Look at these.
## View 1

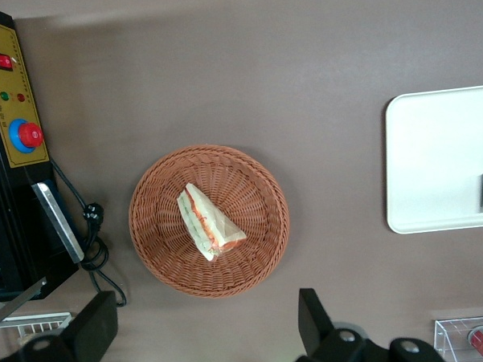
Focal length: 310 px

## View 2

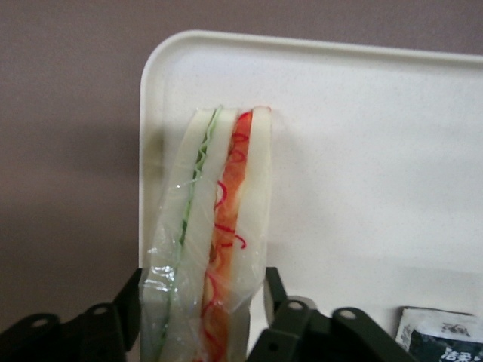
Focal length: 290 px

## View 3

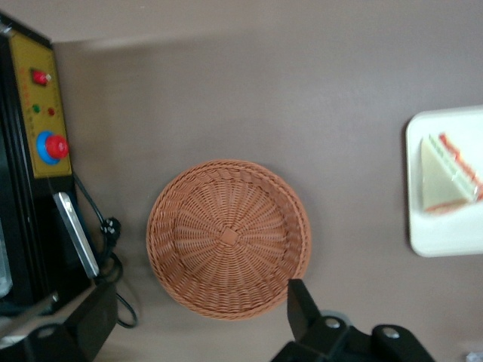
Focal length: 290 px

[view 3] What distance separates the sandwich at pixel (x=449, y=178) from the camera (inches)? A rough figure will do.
Approximately 19 inches
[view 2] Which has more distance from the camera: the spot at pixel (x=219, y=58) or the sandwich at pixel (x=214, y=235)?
The spot at pixel (x=219, y=58)
